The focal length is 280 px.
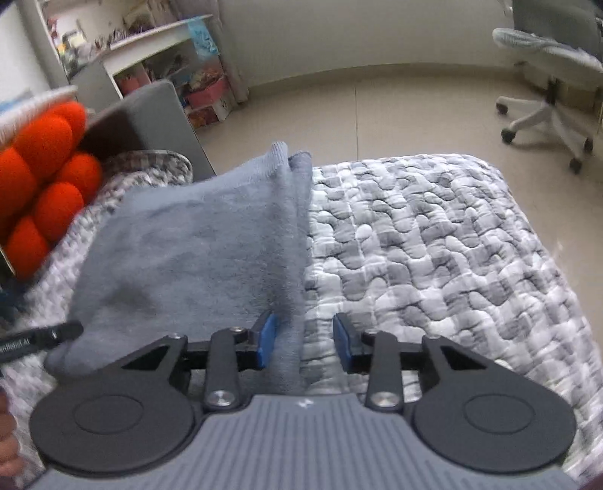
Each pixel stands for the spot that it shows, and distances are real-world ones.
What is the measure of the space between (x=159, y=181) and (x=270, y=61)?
1634mm

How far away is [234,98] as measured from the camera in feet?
5.78

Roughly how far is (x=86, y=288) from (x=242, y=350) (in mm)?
248

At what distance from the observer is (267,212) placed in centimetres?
24.6

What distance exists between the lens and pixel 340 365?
0.16 m

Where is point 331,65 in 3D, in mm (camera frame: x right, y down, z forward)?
(194, -1274, 1617)

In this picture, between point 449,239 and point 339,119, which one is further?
point 339,119

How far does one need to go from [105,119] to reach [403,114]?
4.089ft

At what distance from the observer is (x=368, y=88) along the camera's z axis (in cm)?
149.6

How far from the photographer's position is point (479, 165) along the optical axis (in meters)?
0.26

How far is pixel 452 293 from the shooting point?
0.552 ft

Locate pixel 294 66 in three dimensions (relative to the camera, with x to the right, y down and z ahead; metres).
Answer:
(-0.061, -1.286, 1.663)

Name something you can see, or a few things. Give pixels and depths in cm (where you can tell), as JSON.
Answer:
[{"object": "cluttered shelf", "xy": [162, 68], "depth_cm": 132.8}, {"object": "swivel chair", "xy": [547, 75]}, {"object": "garment", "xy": [196, 249], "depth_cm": 23.7}]

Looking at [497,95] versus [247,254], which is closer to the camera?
[247,254]

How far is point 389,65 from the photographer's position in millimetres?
1533

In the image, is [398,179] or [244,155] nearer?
[398,179]

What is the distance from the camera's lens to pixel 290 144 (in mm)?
1249

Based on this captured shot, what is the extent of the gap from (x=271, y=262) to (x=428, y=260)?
11.6 cm
